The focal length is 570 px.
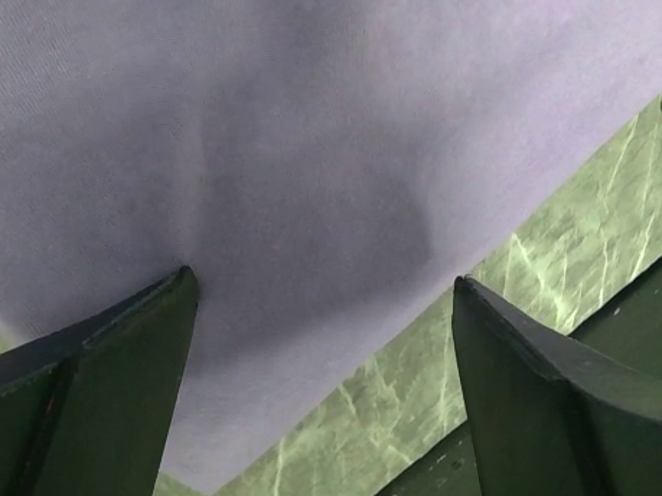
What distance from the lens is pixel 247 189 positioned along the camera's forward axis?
0.144 metres

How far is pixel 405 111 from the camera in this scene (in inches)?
6.11

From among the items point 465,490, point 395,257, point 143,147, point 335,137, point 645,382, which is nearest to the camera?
point 645,382

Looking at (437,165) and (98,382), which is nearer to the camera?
(98,382)

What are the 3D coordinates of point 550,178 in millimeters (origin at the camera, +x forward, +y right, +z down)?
(196, 77, -25)

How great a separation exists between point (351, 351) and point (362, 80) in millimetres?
87

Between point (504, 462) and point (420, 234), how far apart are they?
0.084 meters

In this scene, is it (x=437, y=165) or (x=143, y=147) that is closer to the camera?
(x=143, y=147)

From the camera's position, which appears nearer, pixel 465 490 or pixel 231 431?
pixel 231 431

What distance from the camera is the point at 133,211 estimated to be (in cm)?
13.4

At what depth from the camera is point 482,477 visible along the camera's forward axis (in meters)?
0.119

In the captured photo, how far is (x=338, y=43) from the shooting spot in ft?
0.453

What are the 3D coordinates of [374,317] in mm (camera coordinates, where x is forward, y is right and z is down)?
(182, 14, 22)

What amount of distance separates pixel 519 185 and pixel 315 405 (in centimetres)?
10.2

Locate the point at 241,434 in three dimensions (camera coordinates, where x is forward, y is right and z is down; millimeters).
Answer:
(179, -28, 58)

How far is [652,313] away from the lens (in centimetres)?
26.9

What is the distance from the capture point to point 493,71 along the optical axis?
16.3 centimetres

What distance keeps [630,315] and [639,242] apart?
0.037 m

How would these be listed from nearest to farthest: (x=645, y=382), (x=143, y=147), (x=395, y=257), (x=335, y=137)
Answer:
(x=645, y=382)
(x=143, y=147)
(x=335, y=137)
(x=395, y=257)

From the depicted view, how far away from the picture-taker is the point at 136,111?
0.408 ft

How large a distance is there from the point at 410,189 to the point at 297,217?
3.6cm

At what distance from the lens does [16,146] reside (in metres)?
0.117
